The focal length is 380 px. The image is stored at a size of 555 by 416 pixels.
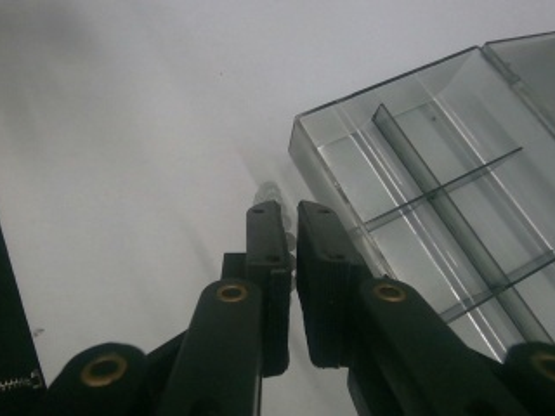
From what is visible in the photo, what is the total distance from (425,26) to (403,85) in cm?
10.5

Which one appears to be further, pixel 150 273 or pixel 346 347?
pixel 150 273

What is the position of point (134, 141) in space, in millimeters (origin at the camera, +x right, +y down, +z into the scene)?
(-88, -41, 226)

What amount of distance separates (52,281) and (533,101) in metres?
0.276

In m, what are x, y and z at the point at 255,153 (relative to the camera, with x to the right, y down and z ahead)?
(-0.014, -0.034, 0.234)

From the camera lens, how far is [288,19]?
0.277 meters

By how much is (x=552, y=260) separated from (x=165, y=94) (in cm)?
24.5

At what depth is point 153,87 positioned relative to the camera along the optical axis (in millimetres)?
242

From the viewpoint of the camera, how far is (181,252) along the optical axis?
0.672ft

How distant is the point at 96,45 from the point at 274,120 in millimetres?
134

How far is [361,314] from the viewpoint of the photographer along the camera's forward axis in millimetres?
68

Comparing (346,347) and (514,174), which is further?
(514,174)

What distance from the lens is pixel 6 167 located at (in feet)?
0.684

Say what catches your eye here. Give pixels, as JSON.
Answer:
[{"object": "bead string", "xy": [267, 191]}]

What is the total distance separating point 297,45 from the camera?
270 mm

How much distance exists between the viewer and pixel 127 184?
0.705 ft

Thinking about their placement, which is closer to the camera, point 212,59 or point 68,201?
point 68,201

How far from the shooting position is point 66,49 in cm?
24.4
